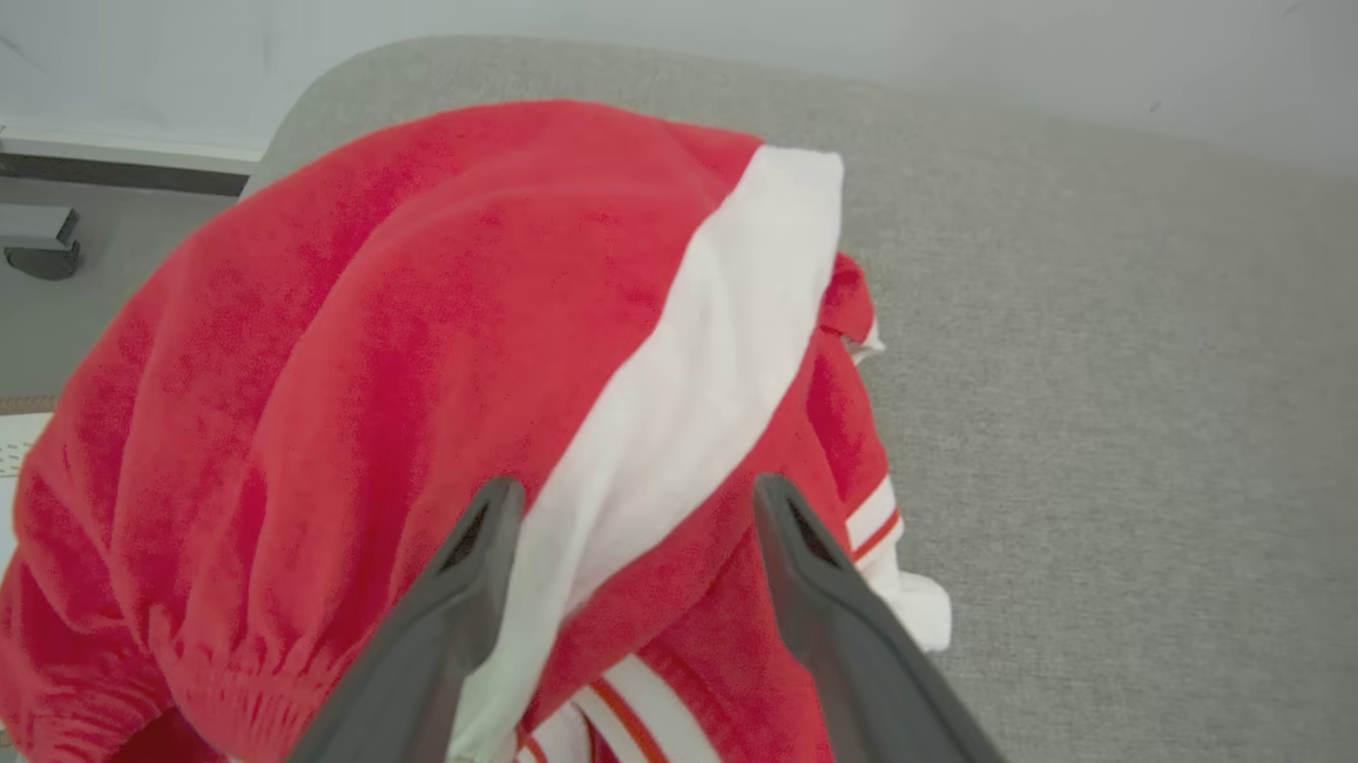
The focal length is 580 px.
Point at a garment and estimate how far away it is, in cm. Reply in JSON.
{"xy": [538, 297], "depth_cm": 11.6}
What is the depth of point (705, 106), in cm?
26.0
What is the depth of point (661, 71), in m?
0.28
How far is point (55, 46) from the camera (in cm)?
50.5
